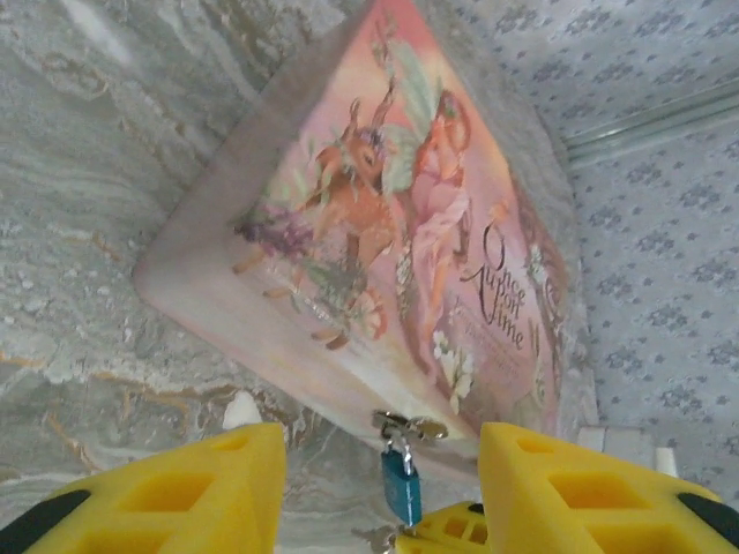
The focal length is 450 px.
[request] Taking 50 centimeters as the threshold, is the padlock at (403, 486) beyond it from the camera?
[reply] no
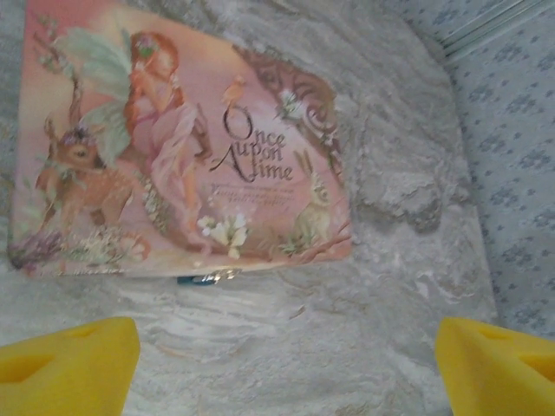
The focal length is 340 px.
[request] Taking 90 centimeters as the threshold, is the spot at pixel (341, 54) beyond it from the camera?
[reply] no
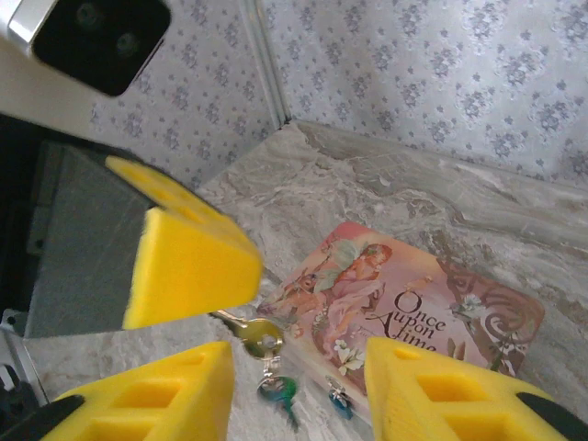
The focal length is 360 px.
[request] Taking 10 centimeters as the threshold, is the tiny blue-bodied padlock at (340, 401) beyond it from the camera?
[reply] yes
